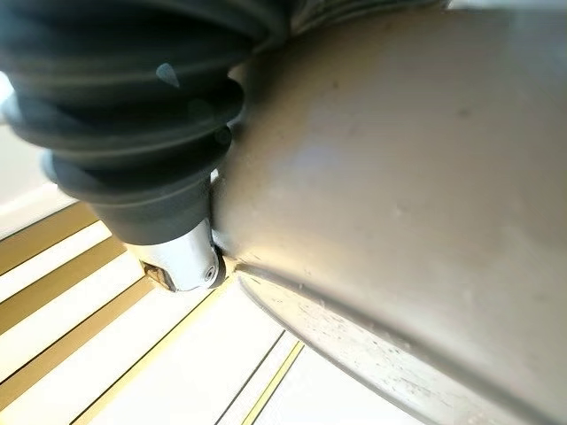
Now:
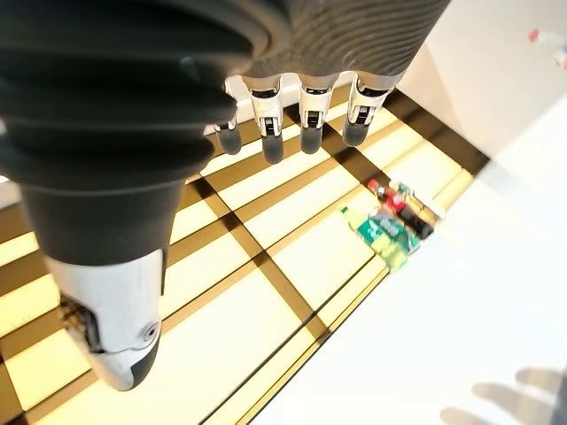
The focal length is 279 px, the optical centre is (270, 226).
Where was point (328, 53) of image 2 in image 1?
moved
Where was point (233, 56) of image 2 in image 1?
on the gripper
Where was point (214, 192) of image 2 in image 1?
hidden
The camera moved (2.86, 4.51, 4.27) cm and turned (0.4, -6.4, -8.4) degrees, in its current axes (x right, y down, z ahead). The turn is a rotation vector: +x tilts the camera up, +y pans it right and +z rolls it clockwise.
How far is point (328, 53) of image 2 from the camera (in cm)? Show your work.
Same point in image 1: it moved, so can't triangulate
Estimated depth ≈ 8.7 cm
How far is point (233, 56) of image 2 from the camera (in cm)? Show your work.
Same point in image 1: it moves with the camera, so can't triangulate
Estimated depth ≈ 6.4 cm
